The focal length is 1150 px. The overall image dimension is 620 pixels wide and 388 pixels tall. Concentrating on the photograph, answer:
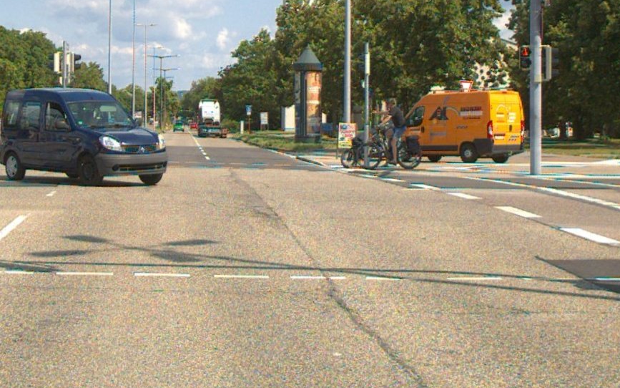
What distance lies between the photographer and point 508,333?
8.12 meters

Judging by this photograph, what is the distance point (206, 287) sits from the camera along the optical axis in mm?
9544

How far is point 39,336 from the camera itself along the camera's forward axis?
24.5ft

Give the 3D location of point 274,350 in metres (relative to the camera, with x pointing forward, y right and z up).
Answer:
(7.36, -0.23, -0.93)

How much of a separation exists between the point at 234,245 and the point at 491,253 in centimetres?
268

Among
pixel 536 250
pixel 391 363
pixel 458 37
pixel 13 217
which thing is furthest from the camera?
pixel 458 37

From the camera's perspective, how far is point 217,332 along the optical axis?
7855mm

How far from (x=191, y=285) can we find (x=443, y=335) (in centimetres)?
256

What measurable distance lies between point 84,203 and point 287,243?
201 inches

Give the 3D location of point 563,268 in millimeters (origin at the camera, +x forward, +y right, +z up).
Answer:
(11382, 2390, -657)

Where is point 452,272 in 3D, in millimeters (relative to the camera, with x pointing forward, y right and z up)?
(10883, 1292, -674)

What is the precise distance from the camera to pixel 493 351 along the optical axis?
7.62 metres

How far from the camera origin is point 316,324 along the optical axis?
827 cm

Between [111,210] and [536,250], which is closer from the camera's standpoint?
[536,250]

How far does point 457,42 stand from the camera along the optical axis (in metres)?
56.9

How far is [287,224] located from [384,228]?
4.11 ft

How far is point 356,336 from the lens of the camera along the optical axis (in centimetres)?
789

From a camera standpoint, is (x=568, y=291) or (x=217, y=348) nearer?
(x=217, y=348)

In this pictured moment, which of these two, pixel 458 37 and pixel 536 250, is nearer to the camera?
pixel 536 250

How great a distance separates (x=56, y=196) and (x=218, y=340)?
36.7 ft

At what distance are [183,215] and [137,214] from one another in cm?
62

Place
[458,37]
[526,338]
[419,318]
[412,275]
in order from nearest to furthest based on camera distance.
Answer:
[526,338]
[419,318]
[412,275]
[458,37]

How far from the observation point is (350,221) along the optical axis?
1507cm
